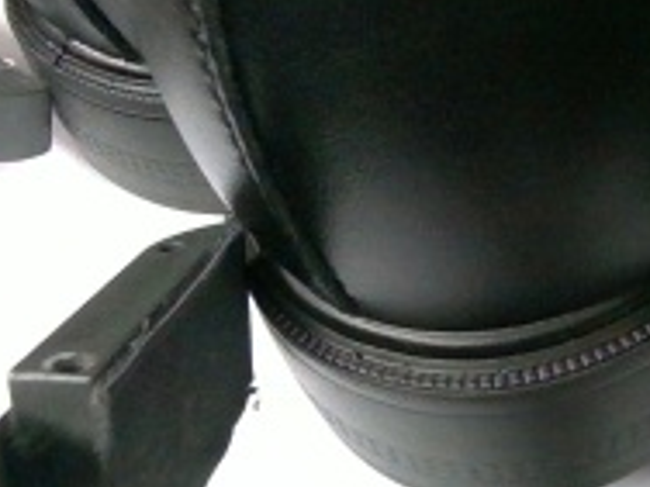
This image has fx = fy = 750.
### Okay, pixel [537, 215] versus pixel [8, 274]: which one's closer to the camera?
pixel [537, 215]

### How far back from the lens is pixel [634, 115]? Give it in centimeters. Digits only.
5.7

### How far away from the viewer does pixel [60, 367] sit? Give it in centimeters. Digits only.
6.9

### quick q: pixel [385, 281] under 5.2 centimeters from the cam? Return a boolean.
False

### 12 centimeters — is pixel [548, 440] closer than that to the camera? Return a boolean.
True

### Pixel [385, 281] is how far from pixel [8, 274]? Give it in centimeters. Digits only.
15.6

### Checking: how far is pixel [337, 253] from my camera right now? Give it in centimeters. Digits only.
7.5

